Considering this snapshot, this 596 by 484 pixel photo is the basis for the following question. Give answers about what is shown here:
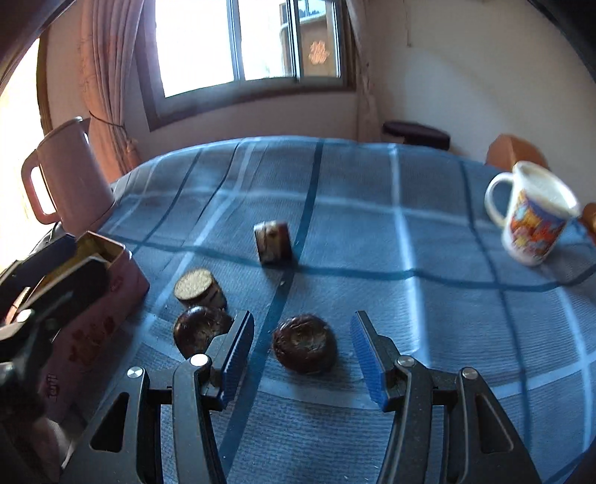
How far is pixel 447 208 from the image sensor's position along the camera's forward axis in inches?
9.42

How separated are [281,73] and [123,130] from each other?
118.8 cm

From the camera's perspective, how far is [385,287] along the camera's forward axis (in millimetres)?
173

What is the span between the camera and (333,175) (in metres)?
0.277

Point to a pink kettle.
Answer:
[65, 182]

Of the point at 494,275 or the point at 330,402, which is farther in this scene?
the point at 494,275

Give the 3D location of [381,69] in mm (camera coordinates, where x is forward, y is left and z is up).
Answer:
(1627, -827, 1905)

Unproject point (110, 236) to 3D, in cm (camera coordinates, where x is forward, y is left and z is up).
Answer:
(27.0, 30.3, 3.2)

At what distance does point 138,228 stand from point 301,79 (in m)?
1.726

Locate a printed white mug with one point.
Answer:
(532, 216)

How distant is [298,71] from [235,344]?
1874 millimetres

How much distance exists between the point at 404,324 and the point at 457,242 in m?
0.132

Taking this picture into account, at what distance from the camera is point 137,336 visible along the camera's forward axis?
148mm

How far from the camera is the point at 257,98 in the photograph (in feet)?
3.830

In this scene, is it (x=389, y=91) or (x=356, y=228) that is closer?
(x=356, y=228)

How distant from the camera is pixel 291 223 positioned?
24.3 centimetres

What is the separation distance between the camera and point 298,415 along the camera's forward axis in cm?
11.0

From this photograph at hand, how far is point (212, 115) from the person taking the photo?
1.029 meters
